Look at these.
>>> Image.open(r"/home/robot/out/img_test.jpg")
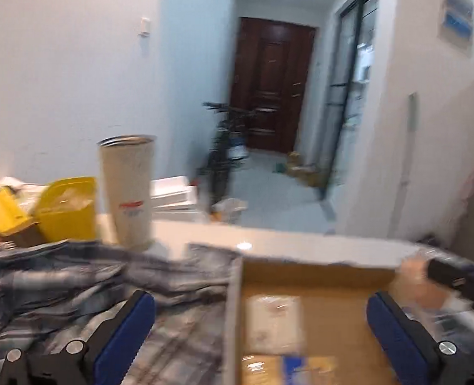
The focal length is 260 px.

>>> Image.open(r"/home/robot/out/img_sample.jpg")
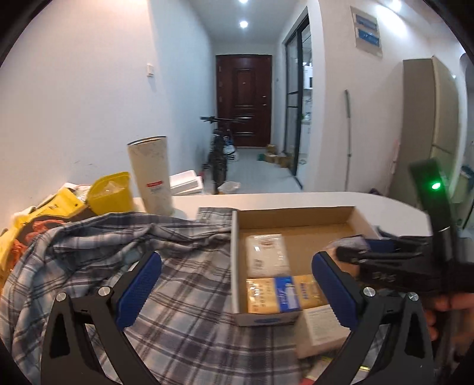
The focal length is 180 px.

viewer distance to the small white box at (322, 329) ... 121 mm
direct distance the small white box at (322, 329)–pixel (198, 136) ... 2552 mm
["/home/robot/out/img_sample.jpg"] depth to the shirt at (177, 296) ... 209 mm
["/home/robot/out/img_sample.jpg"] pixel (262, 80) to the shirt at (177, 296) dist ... 4134 mm
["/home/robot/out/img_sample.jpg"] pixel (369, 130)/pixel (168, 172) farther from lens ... pixel (369, 130)
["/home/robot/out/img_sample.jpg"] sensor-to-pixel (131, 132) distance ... 852 mm
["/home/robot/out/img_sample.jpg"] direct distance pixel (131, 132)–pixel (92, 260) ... 880 mm
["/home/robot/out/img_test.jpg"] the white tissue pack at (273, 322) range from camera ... 241 mm
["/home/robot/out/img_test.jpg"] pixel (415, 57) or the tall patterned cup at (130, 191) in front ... the tall patterned cup at (130, 191)
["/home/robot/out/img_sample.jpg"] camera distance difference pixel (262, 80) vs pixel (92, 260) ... 3076 mm
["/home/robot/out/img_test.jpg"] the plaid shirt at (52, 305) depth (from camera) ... 211 mm
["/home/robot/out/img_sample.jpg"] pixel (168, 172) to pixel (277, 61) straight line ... 3738 mm
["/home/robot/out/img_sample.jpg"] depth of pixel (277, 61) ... 2779 mm
